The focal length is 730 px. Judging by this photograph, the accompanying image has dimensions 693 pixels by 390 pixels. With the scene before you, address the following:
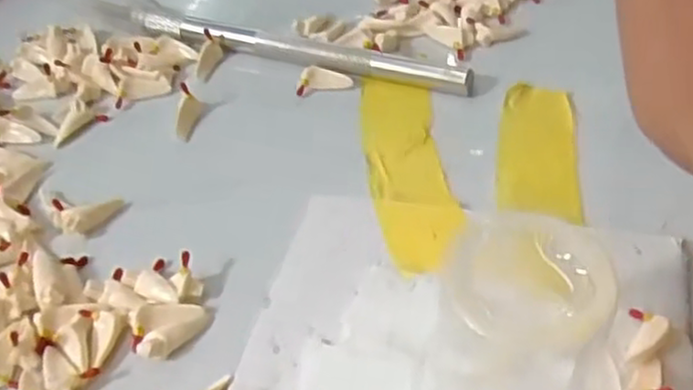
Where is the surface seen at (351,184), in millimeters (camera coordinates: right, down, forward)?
(1, -3, 190)

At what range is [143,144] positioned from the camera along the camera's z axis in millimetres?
213

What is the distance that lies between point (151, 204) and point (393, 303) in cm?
7.5

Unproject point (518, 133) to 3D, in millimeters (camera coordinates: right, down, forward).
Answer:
(46, -16, 194)

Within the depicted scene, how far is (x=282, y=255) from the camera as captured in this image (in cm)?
17.7

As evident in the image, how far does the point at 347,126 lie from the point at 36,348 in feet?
0.32

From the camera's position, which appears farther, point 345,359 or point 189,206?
point 189,206

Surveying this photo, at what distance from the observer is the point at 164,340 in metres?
0.16

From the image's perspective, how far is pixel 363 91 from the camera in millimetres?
217

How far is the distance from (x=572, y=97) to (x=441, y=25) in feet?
0.16

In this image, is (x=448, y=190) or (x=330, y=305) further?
(x=448, y=190)

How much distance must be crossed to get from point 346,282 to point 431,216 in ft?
0.09

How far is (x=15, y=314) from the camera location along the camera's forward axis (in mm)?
172

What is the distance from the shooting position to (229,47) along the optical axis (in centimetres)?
23.7

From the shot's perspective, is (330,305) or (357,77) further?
(357,77)

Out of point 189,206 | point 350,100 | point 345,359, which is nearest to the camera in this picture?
point 345,359

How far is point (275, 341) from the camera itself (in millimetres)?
158

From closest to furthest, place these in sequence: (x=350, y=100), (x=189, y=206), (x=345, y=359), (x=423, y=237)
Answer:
(x=345, y=359) → (x=423, y=237) → (x=189, y=206) → (x=350, y=100)

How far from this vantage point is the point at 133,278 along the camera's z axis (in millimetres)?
174

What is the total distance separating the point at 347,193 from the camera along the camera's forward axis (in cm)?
18.8

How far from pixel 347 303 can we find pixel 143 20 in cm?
13.6

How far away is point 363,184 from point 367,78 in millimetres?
44

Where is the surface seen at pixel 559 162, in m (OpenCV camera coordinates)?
(0.054, -0.008, 0.185)
